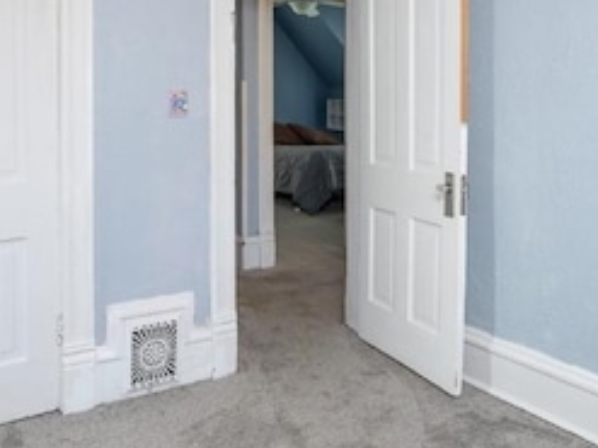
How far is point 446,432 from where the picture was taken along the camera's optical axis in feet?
8.31

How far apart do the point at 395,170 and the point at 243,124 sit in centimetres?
193

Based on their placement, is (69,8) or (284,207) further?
(284,207)

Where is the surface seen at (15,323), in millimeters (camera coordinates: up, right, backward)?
(-368, -1098, -2527)

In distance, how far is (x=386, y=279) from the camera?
3177 millimetres

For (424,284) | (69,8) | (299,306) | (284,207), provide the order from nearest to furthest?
(69,8)
(424,284)
(299,306)
(284,207)

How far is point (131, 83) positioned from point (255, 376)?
140cm

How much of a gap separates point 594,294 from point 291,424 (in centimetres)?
123

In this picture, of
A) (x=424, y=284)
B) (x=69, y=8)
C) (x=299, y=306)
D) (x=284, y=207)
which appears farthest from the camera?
(x=284, y=207)

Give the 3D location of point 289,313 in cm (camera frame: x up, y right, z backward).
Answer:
(-49, -6, -383)

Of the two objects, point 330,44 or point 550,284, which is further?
point 330,44

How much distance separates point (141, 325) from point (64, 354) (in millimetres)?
325

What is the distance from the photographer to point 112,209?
2.66 m

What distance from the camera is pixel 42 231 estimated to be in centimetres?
252

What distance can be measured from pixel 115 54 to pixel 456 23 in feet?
4.61

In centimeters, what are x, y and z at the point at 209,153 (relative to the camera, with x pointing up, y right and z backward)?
(33, -40, -285)

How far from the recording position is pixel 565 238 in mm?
2522

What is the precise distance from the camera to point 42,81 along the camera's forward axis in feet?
7.98

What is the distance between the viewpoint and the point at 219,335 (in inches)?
117

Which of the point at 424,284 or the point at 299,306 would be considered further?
the point at 299,306

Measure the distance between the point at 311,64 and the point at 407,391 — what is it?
25.0ft

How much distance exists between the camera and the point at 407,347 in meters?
3.05

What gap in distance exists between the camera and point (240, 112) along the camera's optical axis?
15.3 feet
